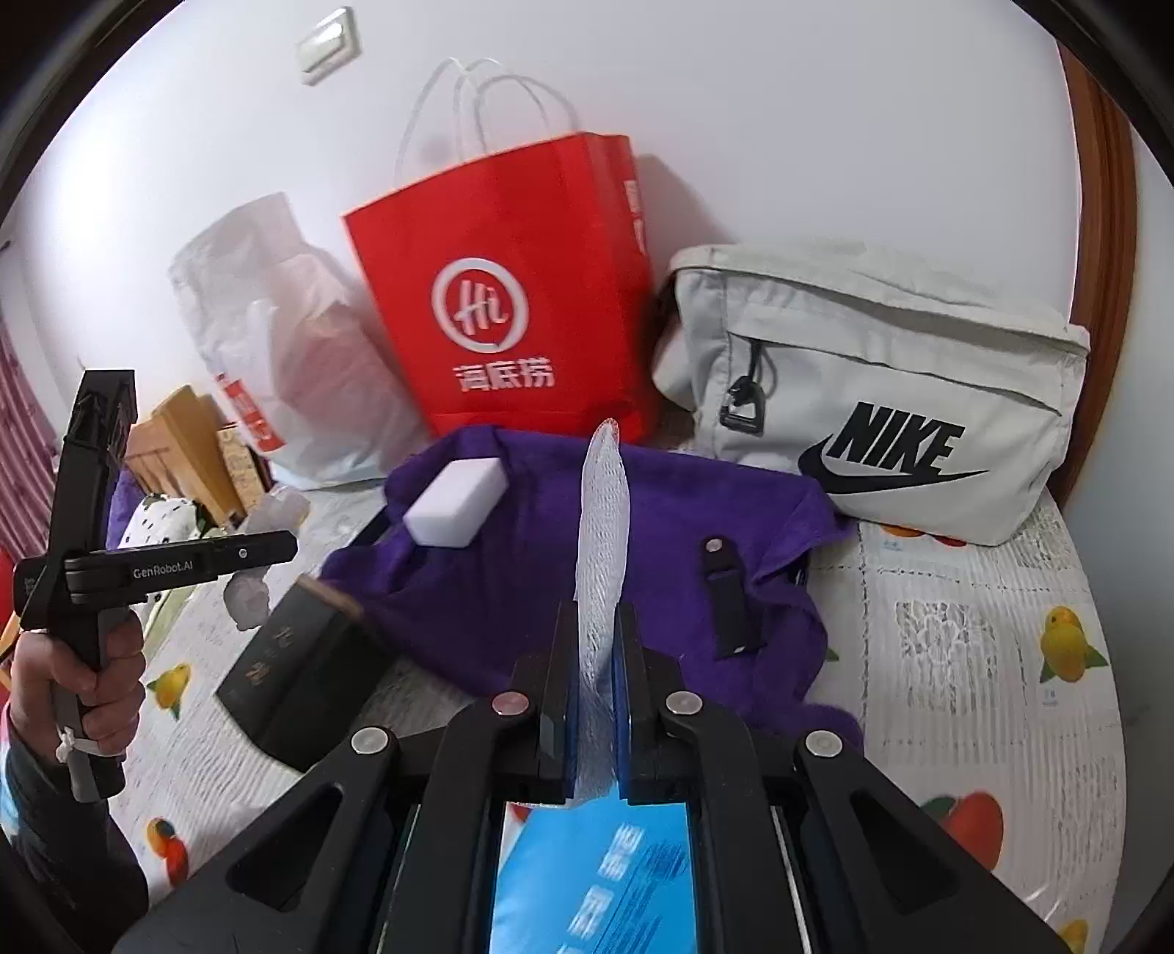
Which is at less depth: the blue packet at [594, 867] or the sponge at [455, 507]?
The blue packet is closest.
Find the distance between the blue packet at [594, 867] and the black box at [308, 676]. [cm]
Just about 19.5 cm.
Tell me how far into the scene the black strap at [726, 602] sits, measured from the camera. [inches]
About 10.6 in.
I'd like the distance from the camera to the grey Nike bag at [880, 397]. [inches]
Somewhere near 9.4 in.
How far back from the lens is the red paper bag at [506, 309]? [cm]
Maybe 32.5 cm.
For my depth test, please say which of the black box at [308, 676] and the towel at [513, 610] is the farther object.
The towel, I'd say.
